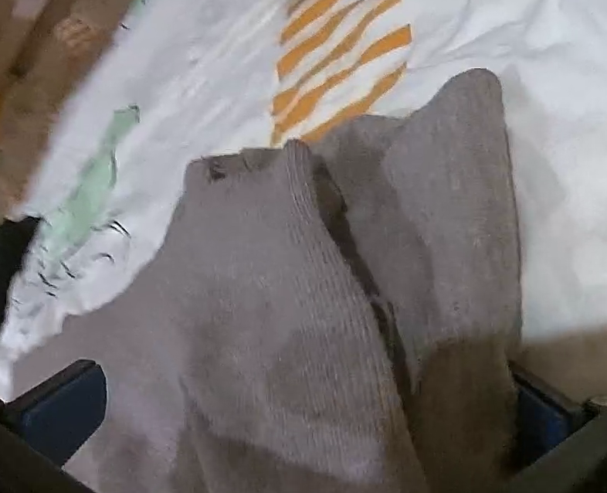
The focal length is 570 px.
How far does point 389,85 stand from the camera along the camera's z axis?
0.22m

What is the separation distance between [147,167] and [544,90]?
0.37m

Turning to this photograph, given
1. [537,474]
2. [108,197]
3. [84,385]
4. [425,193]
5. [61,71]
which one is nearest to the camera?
[537,474]

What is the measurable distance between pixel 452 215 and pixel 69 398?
95 millimetres

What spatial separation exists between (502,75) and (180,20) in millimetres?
554

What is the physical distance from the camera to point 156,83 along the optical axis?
23.10 inches

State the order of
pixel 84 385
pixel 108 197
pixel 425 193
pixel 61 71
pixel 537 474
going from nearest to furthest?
pixel 537 474, pixel 84 385, pixel 425 193, pixel 108 197, pixel 61 71

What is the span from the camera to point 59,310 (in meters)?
0.51

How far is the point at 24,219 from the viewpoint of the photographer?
0.81 m

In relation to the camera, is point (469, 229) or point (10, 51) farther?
point (10, 51)

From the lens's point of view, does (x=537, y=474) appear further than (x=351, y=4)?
No

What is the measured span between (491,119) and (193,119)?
0.31m

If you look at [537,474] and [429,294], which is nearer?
[537,474]

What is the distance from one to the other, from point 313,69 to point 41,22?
4.423 ft

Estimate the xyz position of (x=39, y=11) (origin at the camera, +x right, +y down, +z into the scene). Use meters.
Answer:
(-0.686, -0.609, 1.297)

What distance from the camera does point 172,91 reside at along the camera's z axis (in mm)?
496

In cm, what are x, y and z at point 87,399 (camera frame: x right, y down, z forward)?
(-4.6, 3.3, 11.4)

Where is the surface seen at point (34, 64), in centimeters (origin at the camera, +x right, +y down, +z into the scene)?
(-74.7, -50.4, 141.6)

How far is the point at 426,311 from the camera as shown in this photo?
128mm

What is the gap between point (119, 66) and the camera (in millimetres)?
777

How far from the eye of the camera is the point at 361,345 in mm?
125

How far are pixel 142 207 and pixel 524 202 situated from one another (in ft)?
1.11

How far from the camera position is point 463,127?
0.14 m
